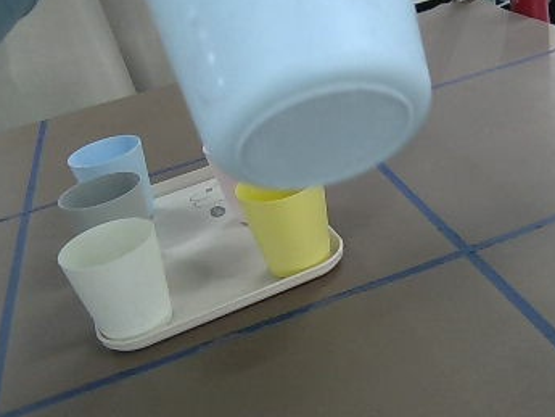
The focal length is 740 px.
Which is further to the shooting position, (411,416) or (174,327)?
(174,327)

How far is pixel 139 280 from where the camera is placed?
1.973 ft

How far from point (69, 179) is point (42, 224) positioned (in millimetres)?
122

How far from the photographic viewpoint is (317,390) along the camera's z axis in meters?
0.52

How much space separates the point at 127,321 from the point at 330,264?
171mm

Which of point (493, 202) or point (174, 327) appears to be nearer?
point (174, 327)

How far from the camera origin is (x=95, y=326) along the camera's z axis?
638 millimetres

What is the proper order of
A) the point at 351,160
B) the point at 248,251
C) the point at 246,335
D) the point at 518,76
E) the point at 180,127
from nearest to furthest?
the point at 351,160 < the point at 246,335 < the point at 248,251 < the point at 518,76 < the point at 180,127

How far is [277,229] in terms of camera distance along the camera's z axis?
620mm

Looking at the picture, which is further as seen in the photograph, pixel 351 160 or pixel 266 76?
pixel 351 160

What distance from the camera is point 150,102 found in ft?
4.10

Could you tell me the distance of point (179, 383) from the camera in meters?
0.57

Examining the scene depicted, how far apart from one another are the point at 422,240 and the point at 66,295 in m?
0.34

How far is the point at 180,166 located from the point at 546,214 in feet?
1.58

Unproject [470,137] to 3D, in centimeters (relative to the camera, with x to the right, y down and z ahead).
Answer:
(21.8, -8.0, 82.3)

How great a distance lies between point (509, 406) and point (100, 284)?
31.9 cm

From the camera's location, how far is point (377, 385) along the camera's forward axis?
0.51m

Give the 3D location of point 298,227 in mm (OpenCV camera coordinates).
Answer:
(18, 16, 620)

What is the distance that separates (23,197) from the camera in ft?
3.27

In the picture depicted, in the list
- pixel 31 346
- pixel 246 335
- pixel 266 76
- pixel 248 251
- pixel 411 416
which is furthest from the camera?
pixel 248 251

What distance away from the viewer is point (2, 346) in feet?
2.23

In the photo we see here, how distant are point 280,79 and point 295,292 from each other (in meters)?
0.42

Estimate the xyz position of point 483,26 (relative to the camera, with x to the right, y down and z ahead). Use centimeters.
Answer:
(33.9, -30.1, 119.6)
